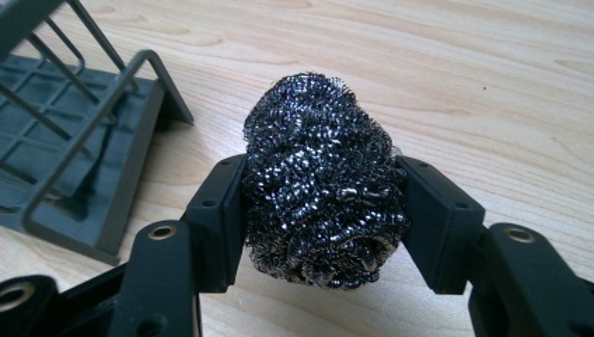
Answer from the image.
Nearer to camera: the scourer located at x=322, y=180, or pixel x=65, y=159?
the scourer located at x=322, y=180
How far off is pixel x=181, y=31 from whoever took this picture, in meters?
0.240 meters
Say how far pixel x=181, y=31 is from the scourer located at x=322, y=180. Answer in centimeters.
22.1 centimeters
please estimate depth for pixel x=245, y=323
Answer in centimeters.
13.5 centimeters
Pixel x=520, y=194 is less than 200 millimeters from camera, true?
yes
